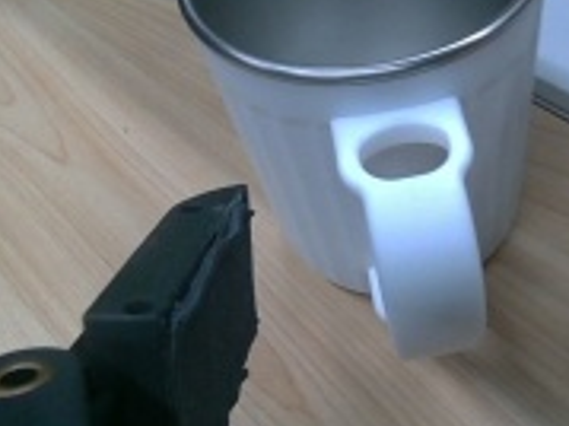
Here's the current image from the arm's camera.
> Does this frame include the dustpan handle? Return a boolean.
False
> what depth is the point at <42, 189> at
0.277 meters
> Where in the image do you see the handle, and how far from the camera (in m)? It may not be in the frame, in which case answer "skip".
<418, 217>, 0.125 meters
